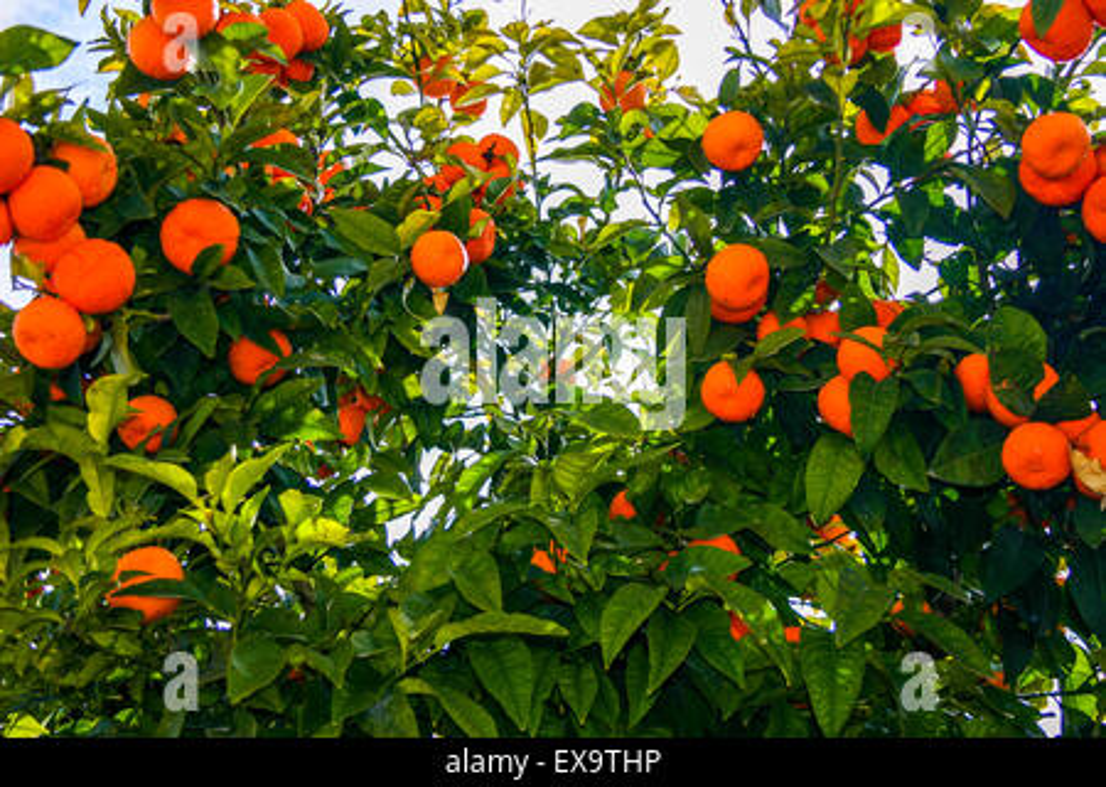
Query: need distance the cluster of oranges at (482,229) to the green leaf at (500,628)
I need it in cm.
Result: 55.7 centimetres
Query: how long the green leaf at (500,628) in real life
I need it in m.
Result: 0.085 metres
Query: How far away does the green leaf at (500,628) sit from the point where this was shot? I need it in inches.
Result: 41.9 inches
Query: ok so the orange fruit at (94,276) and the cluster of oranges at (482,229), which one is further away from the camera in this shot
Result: The cluster of oranges
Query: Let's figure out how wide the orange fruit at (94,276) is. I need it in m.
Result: 0.068 metres
